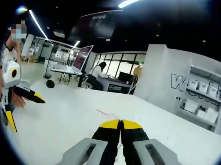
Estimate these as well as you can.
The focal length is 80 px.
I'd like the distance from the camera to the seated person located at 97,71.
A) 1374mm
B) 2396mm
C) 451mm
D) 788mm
B) 2396mm

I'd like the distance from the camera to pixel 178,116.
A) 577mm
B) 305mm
A) 577mm

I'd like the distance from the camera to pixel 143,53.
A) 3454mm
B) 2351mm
A) 3454mm

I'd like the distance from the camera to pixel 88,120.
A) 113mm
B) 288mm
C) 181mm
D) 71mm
B) 288mm

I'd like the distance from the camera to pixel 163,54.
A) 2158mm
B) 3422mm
A) 2158mm

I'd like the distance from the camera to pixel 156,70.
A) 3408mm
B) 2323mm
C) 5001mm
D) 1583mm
B) 2323mm

